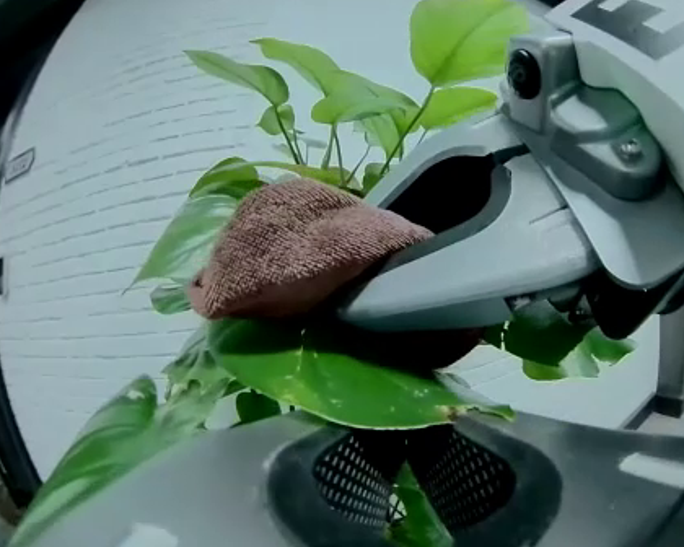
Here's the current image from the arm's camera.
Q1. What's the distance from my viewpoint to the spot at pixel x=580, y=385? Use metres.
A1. Estimated at 0.725m.

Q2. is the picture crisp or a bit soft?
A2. a bit soft and grainy

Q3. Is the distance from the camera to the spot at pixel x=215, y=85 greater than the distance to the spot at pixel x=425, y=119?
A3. yes

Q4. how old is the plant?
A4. can't tell from the photo

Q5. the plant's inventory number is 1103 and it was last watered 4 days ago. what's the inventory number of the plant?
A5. the plant's inventory number is 1103.

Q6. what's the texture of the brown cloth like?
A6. fuzzy and ribbed, like terry

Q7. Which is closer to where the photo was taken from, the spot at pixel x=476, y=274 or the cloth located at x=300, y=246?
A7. Pretty sure it's the spot at pixel x=476, y=274.

